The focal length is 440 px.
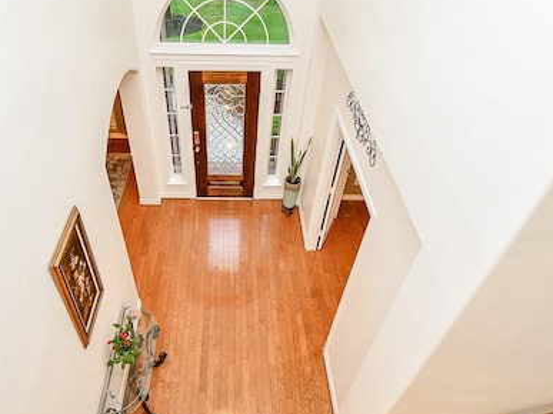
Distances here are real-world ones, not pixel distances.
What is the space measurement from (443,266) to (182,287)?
356cm

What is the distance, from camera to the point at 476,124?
1.85 meters

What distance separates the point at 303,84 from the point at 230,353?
122 inches

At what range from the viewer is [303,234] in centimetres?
580

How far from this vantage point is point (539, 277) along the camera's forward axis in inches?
67.9

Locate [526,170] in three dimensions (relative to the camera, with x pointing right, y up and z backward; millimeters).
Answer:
(800, 112, -1555)

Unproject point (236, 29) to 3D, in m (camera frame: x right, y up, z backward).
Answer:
(-0.46, 1.90, -4.88)

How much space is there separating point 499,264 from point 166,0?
409 centimetres

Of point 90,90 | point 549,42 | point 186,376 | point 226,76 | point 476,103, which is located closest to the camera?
point 549,42

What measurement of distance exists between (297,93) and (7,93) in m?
3.75

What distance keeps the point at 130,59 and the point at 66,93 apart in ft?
6.49

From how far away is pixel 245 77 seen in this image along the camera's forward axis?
17.0ft

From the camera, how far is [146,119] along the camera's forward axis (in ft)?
17.2

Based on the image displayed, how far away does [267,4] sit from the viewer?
15.6 feet

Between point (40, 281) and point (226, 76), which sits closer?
point (40, 281)

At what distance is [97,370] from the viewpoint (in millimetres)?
3179

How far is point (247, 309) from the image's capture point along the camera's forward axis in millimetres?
4871

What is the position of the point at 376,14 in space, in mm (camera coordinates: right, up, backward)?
(619, 1225, -3029)

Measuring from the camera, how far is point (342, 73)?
13.8 ft

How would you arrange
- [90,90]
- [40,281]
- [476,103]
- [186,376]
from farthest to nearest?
[186,376], [90,90], [40,281], [476,103]

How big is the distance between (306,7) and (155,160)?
256 centimetres

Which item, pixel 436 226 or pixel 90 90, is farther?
pixel 90 90

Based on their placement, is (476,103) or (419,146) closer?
(476,103)
